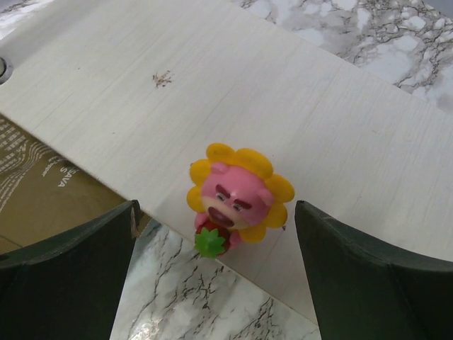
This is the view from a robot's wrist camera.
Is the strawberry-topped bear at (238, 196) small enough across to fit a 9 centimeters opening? yes
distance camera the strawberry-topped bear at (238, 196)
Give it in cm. 13.2 centimeters
